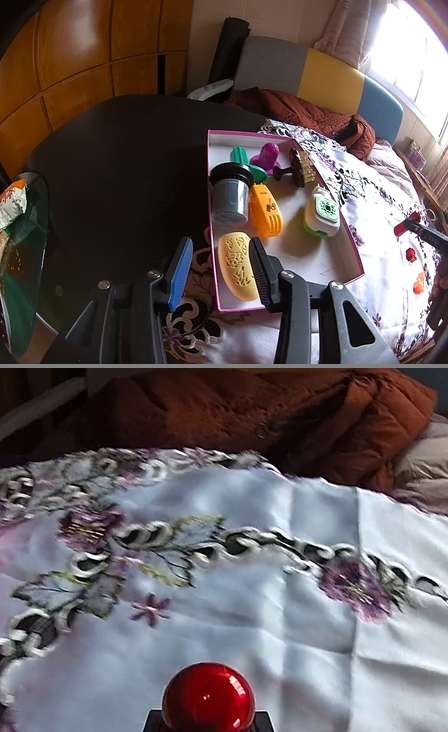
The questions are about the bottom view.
line length the rust blanket at <270, 411> to the embroidered white cloth at <329, 590>: 41.1 centimetres.
the rust blanket at <270, 411> camera depth: 57.6 centimetres.
camera-to-embroidered white cloth at <329, 590> distance: 25.8 centimetres.
the point at <80, 592> z distance from camera: 25.9 centimetres.
the point at <285, 702>-the point at <177, 510> closer to camera: The point at <285, 702>.
